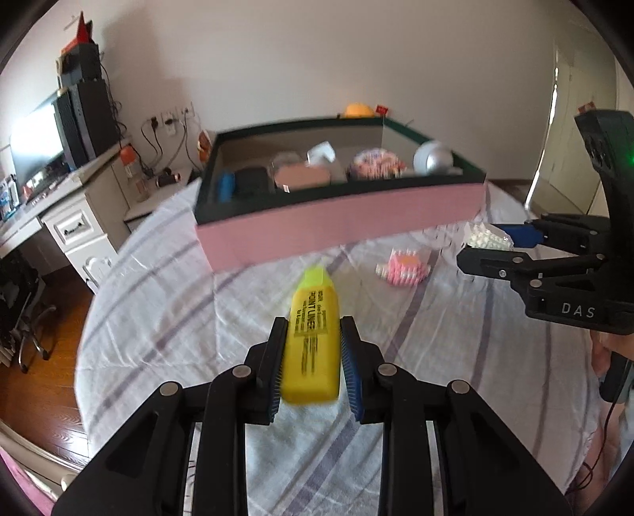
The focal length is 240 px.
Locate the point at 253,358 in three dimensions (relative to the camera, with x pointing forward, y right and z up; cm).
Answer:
(8.4, -2.1, -3.6)

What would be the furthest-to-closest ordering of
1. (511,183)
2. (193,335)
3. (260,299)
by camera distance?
(511,183) → (260,299) → (193,335)

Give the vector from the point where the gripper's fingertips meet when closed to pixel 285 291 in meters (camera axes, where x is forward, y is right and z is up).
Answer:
(0.040, -0.018, 0.014)

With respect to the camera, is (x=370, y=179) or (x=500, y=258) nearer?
(x=500, y=258)

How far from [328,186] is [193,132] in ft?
3.890

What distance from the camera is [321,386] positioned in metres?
0.082

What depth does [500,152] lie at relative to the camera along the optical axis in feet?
5.286

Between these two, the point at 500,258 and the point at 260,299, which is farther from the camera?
the point at 260,299

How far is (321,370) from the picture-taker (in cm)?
8.7

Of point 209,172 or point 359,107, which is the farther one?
point 359,107

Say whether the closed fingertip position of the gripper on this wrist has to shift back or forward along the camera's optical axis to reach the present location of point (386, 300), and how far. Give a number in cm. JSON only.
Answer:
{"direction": "forward", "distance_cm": 3.2}

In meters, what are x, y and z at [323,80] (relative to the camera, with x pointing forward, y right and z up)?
(1.010, 0.062, 0.931)

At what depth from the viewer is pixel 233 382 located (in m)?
0.068

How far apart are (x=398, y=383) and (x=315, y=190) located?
136mm

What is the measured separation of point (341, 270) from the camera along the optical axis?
0.604 ft

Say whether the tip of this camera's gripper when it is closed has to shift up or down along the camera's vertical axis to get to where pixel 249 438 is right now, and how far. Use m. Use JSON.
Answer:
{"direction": "down", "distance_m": 0.056}

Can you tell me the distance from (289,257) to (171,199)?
21.0 cm

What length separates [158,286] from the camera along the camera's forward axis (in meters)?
0.174

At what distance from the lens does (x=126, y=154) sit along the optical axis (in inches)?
28.44

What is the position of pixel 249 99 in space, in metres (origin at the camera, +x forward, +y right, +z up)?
(0.986, -0.303, 0.798)

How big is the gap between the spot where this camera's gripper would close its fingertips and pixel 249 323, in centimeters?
4.6

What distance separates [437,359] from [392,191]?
129 millimetres

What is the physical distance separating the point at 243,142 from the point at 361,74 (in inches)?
45.25

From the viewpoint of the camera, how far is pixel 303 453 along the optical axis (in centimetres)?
9.4

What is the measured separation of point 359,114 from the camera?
3.318ft

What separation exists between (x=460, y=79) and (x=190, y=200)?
1.871 m

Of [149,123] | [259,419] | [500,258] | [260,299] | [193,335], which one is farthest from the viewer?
[149,123]
